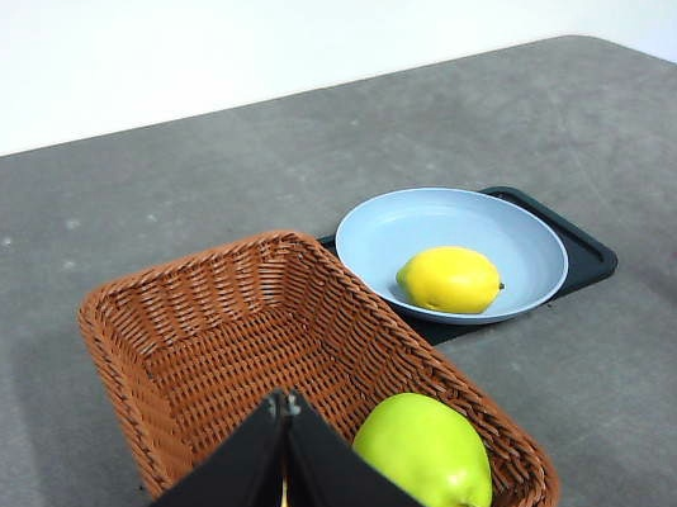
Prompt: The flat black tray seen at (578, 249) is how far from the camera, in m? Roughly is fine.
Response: 0.56

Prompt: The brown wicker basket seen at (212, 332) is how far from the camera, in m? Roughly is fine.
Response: 0.47

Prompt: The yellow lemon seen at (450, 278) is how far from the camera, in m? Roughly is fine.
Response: 0.45

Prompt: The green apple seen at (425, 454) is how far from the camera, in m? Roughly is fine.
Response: 0.29

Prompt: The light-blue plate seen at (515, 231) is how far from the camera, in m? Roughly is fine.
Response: 0.56

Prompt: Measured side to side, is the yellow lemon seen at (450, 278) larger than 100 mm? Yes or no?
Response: no

